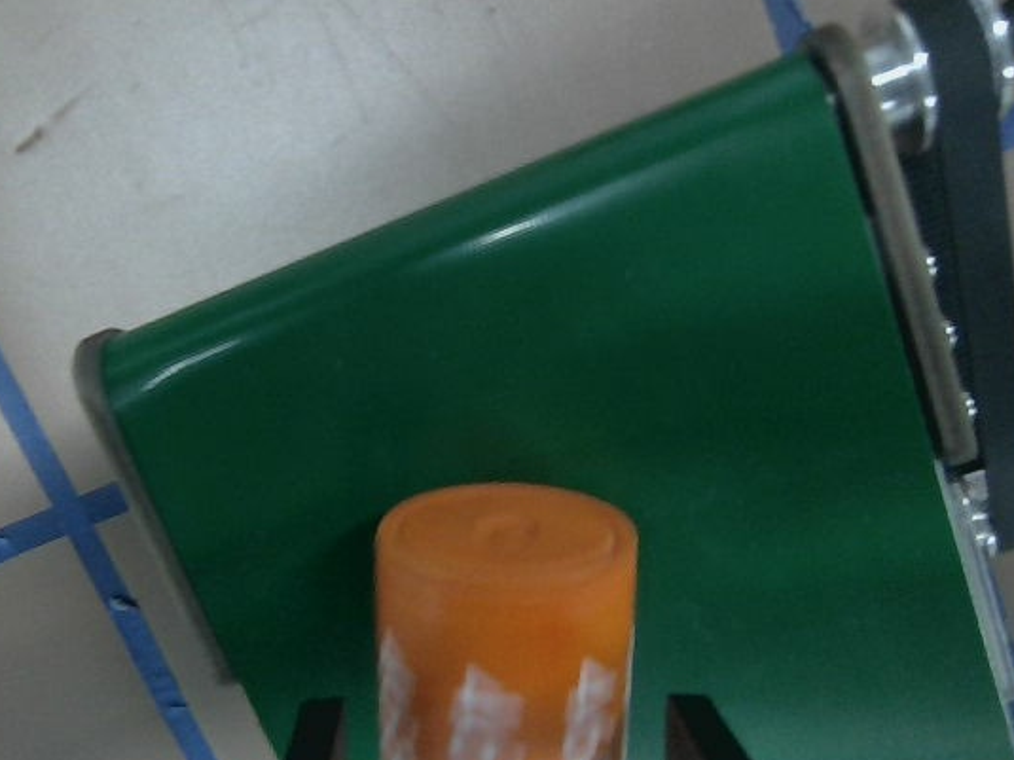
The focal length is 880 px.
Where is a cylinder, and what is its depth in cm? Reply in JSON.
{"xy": [507, 580], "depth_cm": 13.3}
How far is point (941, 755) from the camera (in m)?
0.180
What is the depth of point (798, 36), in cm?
21.2
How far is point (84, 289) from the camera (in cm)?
25.4
